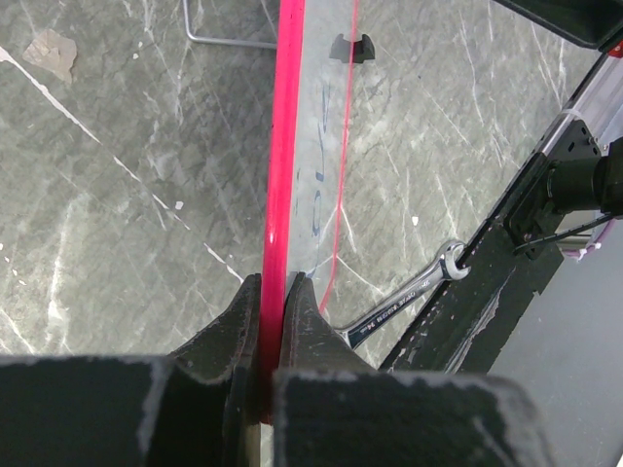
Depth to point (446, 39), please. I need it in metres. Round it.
0.47 m
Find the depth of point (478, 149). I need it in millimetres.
492 mm
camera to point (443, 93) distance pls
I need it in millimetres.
467 mm
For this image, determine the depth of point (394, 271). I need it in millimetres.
438 mm
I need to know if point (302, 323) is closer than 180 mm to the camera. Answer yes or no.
yes
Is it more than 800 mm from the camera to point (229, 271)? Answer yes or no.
no
